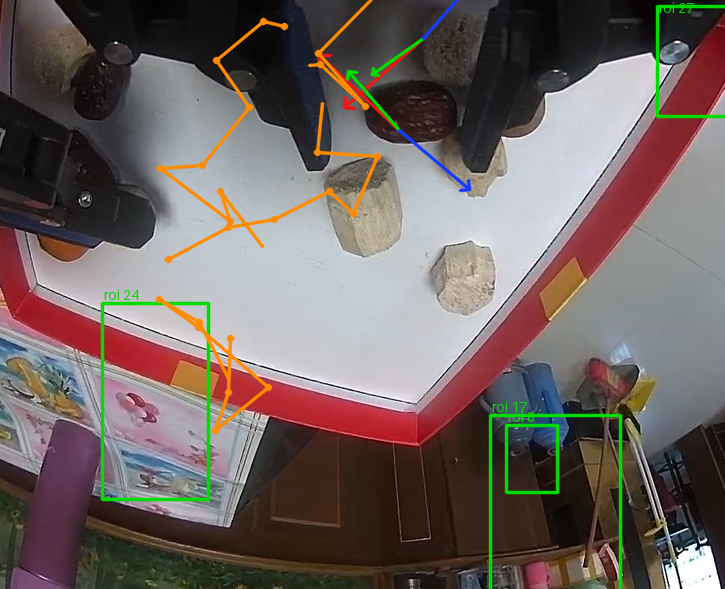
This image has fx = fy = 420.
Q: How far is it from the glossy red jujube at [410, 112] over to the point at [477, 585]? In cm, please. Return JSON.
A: {"estimate_cm": 163.4}
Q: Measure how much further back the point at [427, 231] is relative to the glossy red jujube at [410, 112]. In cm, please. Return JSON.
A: {"estimate_cm": 4.8}
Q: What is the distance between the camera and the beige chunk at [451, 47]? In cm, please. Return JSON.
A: {"estimate_cm": 10.3}
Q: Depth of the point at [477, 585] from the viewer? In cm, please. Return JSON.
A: {"estimate_cm": 123.7}
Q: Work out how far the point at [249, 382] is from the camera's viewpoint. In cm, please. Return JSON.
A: {"estimate_cm": 23.1}
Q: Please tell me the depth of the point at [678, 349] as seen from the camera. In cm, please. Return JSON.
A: {"estimate_cm": 162.3}
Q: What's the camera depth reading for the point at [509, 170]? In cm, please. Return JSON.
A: {"estimate_cm": 14.5}
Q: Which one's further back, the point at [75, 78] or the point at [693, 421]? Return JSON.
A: {"estimate": "point at [693, 421]"}
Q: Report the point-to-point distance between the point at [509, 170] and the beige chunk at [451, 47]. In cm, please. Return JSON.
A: {"estimate_cm": 5.7}
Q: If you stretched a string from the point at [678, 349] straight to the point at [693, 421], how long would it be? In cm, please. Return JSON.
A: {"estimate_cm": 140.5}
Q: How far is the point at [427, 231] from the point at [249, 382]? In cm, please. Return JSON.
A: {"estimate_cm": 13.4}
